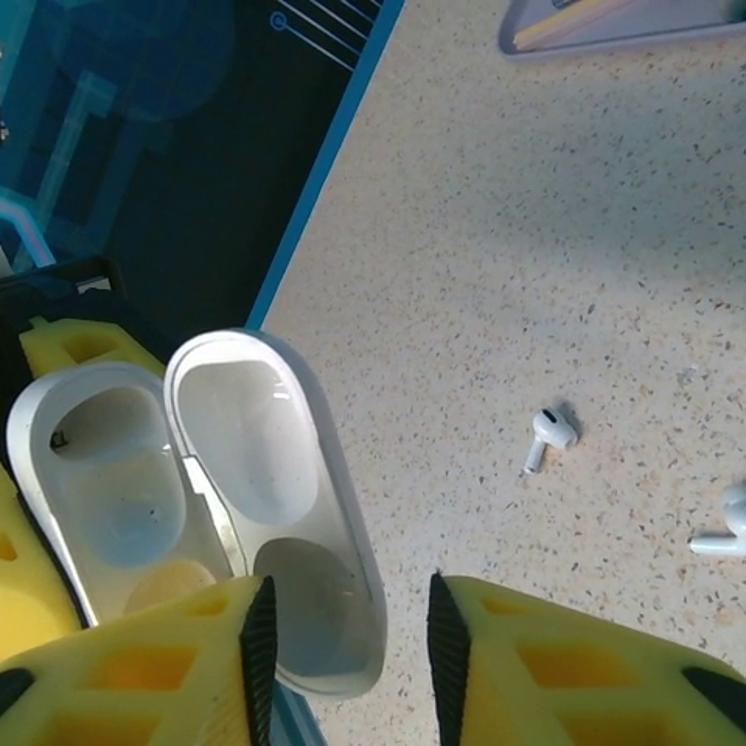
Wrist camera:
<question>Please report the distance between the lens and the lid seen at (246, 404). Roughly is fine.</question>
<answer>4 inches</answer>
